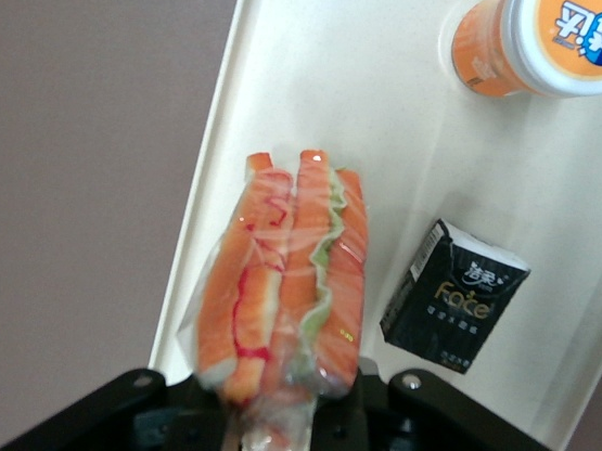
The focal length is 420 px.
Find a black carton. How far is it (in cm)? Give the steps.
Pixel: (457, 294)
Endpoints: (419, 357), (484, 243)
Size in the image = √((484 - 419)² + (357 - 243)²) = 131 px
True size ≈ 7.3 cm
Distance from the camera = focal length · true size / size in the image = 420 · 7.3 / 131 = 23.4 cm
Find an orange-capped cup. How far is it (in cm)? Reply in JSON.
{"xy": [564, 12], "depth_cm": 14.2}
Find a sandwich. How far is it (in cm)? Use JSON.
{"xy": [290, 267], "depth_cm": 11.9}
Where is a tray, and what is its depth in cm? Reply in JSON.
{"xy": [331, 61], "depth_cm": 22.4}
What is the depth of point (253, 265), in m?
0.119
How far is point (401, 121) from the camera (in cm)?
23.2
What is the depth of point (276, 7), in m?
0.218
